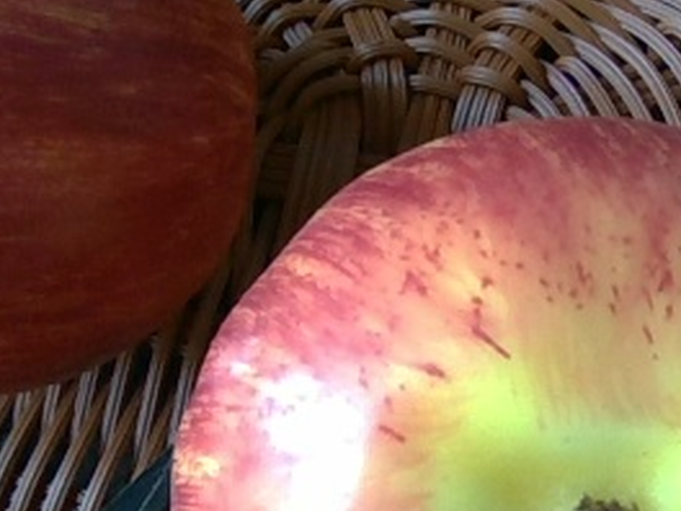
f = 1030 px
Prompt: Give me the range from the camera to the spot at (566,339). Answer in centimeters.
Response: 6.5 cm

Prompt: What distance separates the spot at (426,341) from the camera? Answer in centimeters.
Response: 6.7 cm

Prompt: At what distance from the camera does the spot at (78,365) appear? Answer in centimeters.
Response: 13.9 cm

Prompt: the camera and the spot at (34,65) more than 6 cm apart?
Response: yes

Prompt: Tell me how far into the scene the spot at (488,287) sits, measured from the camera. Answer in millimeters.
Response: 67 mm

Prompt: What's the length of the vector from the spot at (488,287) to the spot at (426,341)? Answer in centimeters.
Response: 0.5 cm

